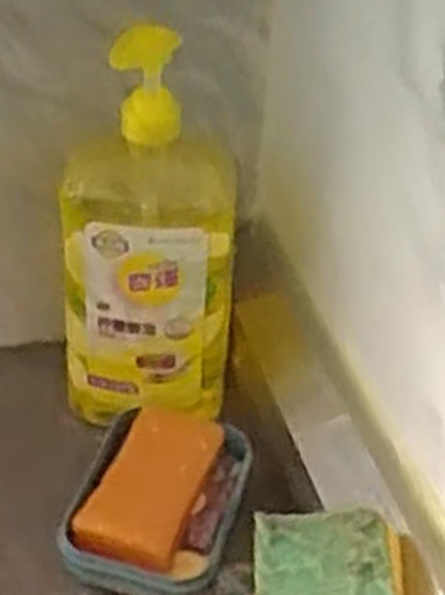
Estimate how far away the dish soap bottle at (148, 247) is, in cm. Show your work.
Endpoints: (143, 22), (143, 406)
Actual span ≈ 24.6 cm
Apparent span = 406 - 22 = 384 px
Focal length ≈ 1080 px
Depth = focal length · actual span / apparent span = 1080 · 24.6 / 384 = 69.2 cm
